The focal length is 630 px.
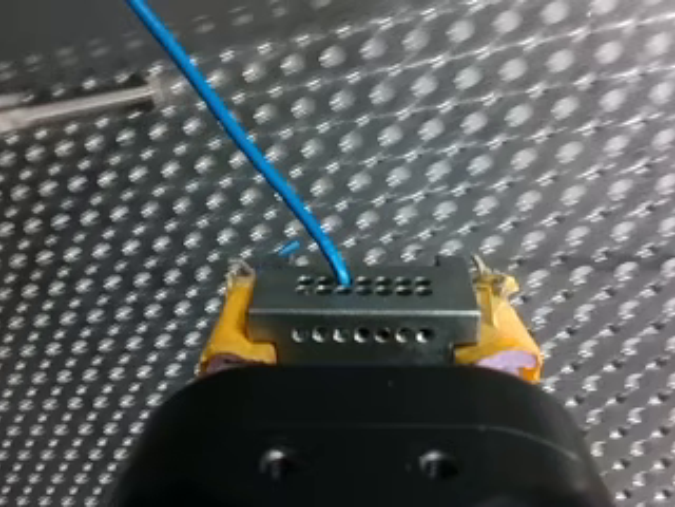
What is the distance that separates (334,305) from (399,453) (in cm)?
5.0

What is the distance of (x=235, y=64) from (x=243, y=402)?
0.255 metres

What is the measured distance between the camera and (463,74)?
11.15 inches

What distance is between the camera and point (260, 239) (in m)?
0.341

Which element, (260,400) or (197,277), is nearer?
(260,400)

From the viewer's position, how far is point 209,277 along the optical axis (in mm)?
352

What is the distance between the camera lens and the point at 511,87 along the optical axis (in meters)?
0.280

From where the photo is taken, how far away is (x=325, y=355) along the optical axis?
12.6 centimetres

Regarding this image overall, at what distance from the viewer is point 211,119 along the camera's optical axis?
0.333 metres

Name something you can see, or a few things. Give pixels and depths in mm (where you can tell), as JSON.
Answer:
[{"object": "black multi-hole connector", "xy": [363, 298]}, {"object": "perforated table", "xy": [602, 159], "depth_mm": 277}, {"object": "blue cable", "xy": [233, 132]}]

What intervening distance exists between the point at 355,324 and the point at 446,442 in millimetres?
47

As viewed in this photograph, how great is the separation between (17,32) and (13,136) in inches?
2.23

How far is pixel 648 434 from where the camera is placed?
0.311m

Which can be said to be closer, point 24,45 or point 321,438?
point 321,438

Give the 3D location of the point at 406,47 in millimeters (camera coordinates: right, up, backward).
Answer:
(31, 92, -287)

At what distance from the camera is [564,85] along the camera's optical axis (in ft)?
0.896

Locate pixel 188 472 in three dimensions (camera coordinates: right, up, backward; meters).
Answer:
(-0.017, -0.025, -0.074)

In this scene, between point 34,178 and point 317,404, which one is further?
point 34,178
